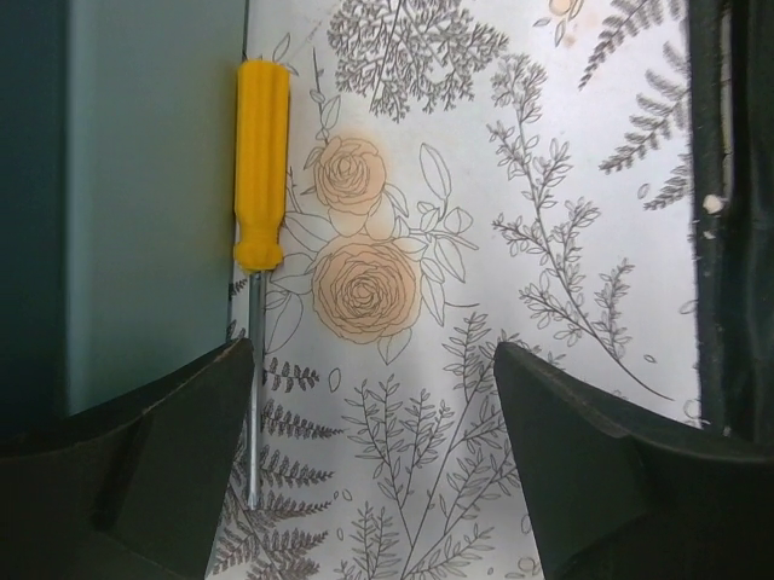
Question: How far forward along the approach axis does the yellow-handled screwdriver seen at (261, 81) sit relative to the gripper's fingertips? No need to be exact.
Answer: Still 3 in.

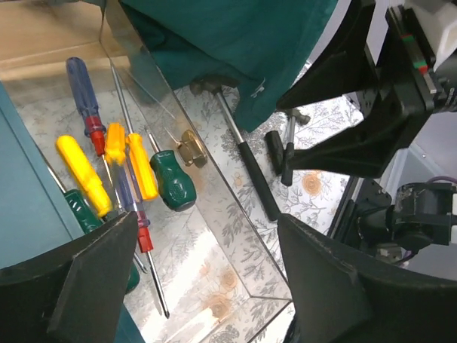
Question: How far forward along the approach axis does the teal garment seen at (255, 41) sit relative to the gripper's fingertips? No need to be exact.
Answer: Still 12 in.

